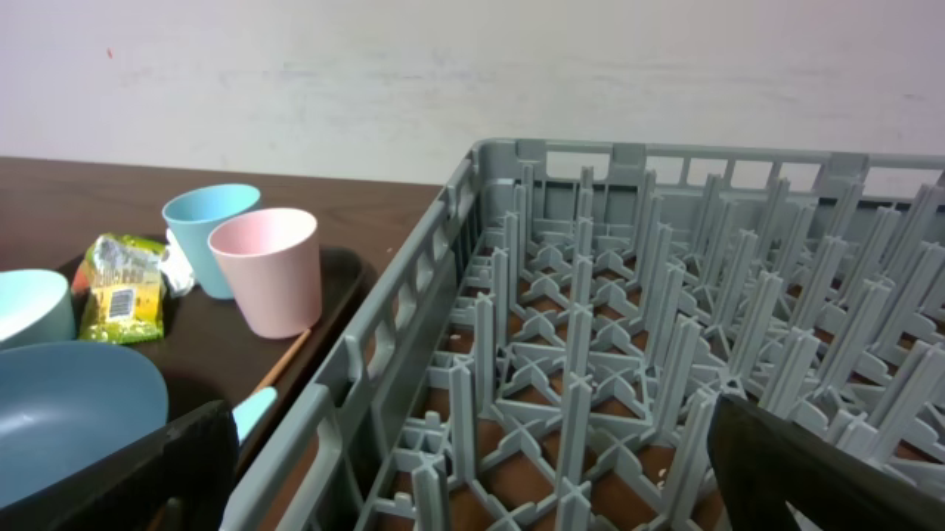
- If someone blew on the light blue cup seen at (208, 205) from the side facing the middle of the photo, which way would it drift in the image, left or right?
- left
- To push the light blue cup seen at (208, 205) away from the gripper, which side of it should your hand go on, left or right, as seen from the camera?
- right
